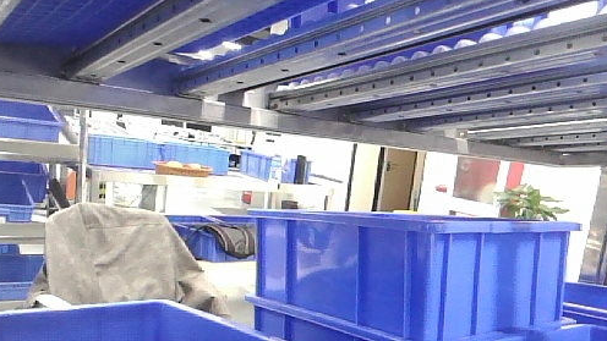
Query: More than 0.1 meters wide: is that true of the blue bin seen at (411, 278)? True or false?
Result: true
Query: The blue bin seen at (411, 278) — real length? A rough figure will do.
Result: 0.49 meters
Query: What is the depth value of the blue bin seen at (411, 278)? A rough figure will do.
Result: 0.76 meters
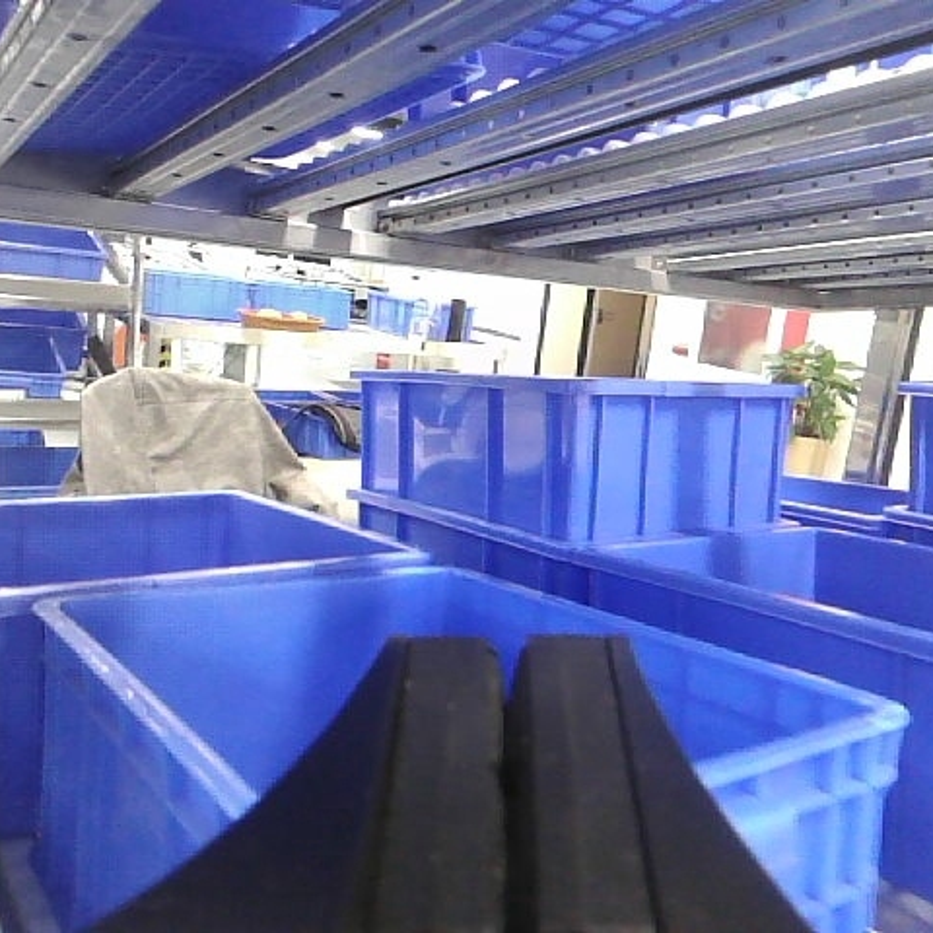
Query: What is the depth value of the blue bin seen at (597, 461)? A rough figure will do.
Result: 0.89 meters
